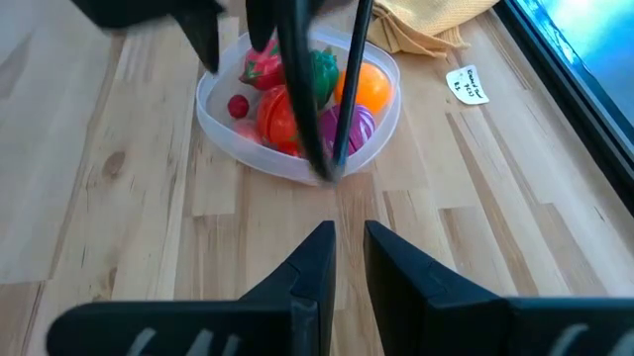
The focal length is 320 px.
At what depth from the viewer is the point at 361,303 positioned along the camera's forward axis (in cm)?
24.5

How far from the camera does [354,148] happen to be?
278 mm

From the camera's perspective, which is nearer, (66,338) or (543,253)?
(66,338)

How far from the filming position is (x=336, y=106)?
29.9 centimetres

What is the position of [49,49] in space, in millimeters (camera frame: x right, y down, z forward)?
(-315, -150, 365)

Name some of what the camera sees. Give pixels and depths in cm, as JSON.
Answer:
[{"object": "tupperware", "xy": [381, 133], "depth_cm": 29.5}, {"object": "produce", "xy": [276, 117], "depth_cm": 27.6}]

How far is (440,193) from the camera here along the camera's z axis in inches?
11.86

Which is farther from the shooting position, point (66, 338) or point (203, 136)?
point (203, 136)

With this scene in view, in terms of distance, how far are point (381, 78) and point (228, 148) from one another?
16.2 cm

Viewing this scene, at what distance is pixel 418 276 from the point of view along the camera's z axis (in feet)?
0.219

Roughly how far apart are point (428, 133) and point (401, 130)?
1.12 inches

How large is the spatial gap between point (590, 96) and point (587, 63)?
2.414 metres

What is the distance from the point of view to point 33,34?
37.8cm

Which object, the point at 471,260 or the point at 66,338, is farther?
the point at 471,260

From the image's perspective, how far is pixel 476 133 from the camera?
344 millimetres

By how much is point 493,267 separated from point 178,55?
1.303ft

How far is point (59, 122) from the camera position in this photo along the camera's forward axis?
31.3 cm

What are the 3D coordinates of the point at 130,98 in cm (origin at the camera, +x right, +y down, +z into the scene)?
(-20.3, -8.7, 33.5)
